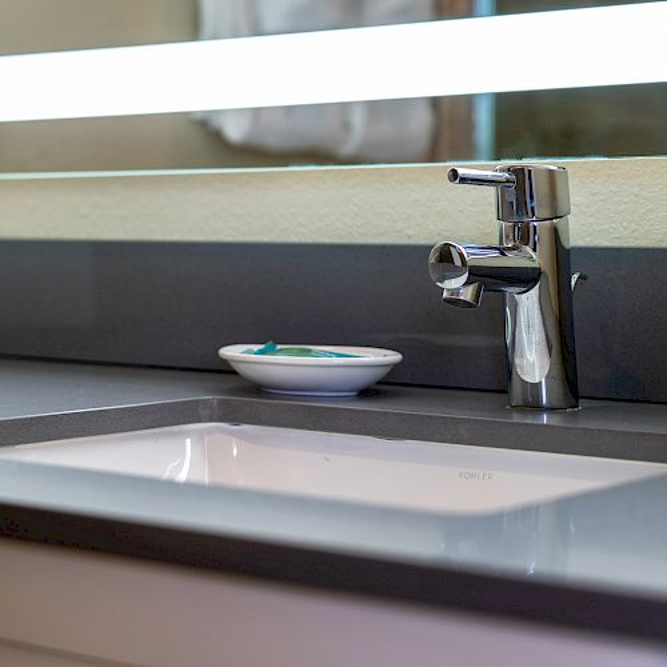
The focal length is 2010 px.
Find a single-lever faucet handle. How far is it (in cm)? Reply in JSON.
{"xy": [522, 190], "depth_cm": 129.3}
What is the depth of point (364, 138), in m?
1.48
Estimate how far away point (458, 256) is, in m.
1.26
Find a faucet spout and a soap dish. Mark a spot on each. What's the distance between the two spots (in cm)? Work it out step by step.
Faucet spout: at (483, 268), depth ≈ 127.7 cm
Soap dish: at (312, 368), depth ≈ 136.8 cm
Offset across the image ≈ 12.7 cm
Depth offset = 136.8 - 127.7 = 9.1 cm
Distance = √(offset across the image² + depth offset²) = √(12.7² + 9.1²) = 15.6 cm
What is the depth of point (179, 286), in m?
1.58
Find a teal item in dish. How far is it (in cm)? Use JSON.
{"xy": [295, 352], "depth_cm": 141.6}
